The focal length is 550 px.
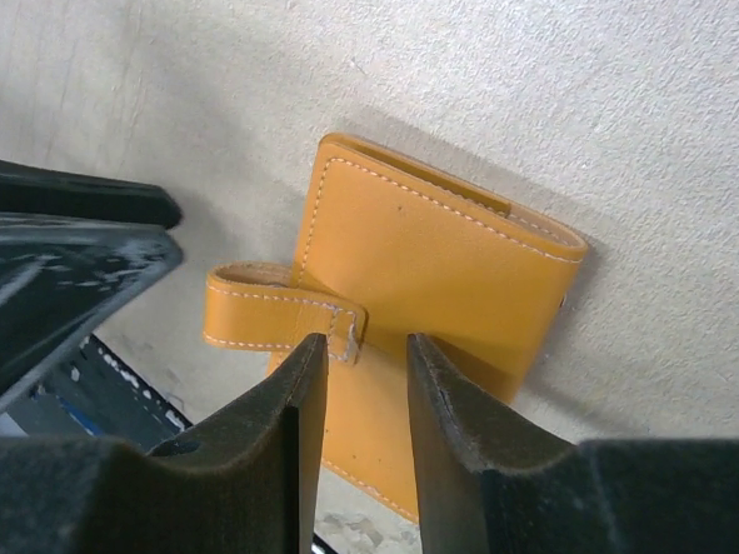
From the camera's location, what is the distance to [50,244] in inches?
5.48

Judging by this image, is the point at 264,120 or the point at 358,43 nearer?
the point at 358,43

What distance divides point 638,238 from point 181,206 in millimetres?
164

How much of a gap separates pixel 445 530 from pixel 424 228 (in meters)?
0.078

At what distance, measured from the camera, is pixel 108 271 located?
5.93 inches

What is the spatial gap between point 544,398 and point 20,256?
144 millimetres

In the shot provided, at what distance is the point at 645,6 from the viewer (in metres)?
0.112

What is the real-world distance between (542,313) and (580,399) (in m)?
0.033

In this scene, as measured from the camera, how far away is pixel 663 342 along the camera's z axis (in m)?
0.129

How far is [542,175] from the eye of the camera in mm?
133

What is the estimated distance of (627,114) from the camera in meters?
0.119

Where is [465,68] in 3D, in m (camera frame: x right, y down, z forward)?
(0.024, -0.052, 0.136)

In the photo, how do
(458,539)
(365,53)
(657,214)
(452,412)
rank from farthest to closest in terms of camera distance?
(365,53) > (657,214) > (452,412) > (458,539)

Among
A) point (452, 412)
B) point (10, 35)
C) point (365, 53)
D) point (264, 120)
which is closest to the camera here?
point (452, 412)

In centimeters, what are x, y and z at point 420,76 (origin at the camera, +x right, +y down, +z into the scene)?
(1.3, -5.2, 14.3)

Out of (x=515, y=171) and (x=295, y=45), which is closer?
(x=515, y=171)

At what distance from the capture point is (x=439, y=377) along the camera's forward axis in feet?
0.355

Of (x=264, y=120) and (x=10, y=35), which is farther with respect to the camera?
(x=10, y=35)

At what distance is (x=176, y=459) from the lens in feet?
0.226

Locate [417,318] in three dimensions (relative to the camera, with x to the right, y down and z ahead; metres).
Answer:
(0.013, 0.011, 0.147)

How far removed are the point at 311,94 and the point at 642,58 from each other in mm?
90

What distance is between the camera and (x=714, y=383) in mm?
125

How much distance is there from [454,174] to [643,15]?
0.055m
